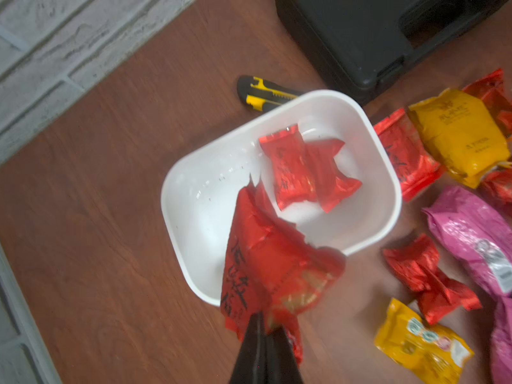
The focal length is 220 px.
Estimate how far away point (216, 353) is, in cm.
29.9
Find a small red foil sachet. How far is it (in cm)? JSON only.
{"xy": [444, 293], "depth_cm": 23.0}
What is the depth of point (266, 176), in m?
0.31
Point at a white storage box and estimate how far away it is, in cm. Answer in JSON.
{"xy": [205, 180], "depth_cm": 30.3}
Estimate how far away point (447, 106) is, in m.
0.26
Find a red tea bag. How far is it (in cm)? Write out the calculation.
Pixel: (335, 187)
Edges: (317, 140), (343, 199)
Size in the image = √((343 − 317)² + (199 − 140)²) = 64 px
Actual size ≈ 7.9 cm
Distance = focal length × actual size ÷ size in the image = 220 × 7.9 ÷ 64 = 27.2 cm
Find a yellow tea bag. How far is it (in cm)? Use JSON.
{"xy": [429, 351], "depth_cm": 24.5}
